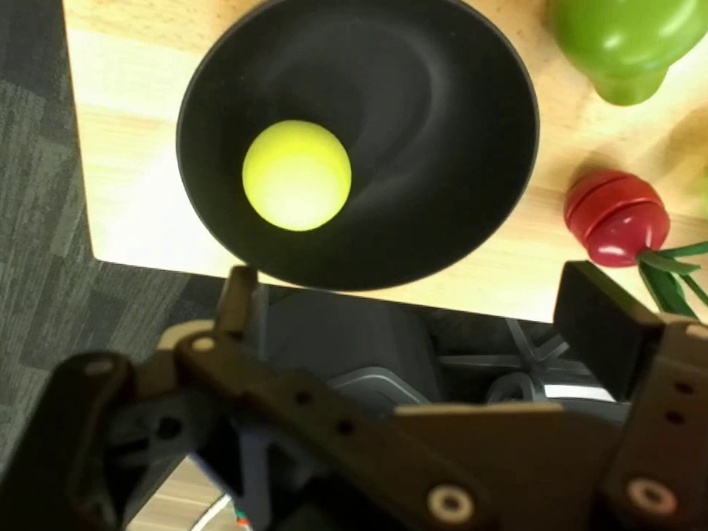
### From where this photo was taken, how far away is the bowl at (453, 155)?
0.302 m

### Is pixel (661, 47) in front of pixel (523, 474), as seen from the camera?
no

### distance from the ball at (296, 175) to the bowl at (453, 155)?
0.093 m

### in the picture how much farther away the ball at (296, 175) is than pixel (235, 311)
0.134 m

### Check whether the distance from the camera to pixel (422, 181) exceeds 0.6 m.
no

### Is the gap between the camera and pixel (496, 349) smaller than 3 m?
yes

